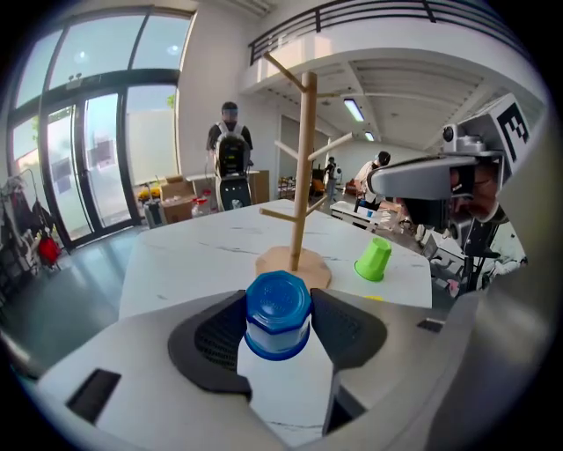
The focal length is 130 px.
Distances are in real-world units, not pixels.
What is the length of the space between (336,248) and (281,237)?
0.527 feet

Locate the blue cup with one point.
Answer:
(278,313)

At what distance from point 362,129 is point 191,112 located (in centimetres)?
522.3

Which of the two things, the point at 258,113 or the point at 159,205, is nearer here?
the point at 159,205

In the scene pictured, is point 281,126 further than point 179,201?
Yes

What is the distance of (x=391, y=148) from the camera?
3.754m

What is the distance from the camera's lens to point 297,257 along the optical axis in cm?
24.8

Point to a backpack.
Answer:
[231, 155]

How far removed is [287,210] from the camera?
1.942ft

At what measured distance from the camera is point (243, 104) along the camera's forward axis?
2142 mm

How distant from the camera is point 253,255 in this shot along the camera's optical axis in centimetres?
31.3

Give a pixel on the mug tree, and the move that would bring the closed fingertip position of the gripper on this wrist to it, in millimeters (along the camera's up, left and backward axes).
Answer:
(303, 175), offset (121, -27, -74)

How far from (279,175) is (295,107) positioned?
6.904ft

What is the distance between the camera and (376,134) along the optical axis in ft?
12.066

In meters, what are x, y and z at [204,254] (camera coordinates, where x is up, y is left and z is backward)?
(-0.079, 0.185, -0.302)

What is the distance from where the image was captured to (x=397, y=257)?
1.018 feet

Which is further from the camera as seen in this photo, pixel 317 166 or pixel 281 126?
pixel 317 166

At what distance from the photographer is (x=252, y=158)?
9.402 feet

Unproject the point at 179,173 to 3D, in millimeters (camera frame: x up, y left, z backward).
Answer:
(879, 1756, -1971)

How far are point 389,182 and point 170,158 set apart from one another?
113.97 inches
